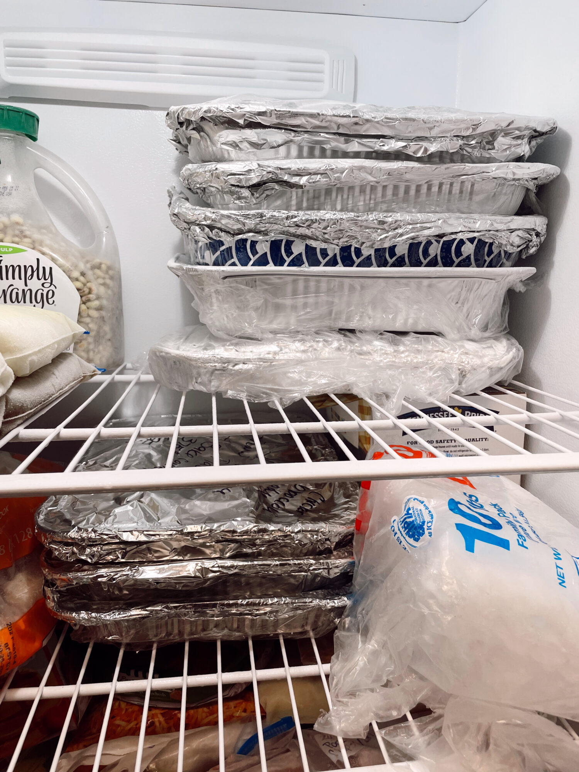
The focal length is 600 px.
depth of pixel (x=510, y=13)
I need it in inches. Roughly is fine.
22
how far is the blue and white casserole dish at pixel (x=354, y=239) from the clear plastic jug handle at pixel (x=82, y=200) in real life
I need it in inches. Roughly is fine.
11
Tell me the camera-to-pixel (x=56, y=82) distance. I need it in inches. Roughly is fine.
22
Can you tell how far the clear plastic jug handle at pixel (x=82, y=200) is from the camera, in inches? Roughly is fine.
22
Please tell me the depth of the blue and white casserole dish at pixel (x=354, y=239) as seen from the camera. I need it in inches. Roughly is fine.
18
